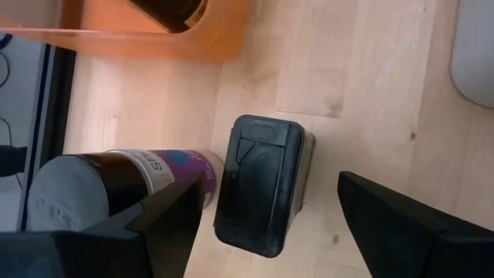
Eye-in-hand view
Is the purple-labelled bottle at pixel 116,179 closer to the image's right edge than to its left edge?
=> no
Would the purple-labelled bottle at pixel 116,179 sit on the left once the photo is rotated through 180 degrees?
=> no
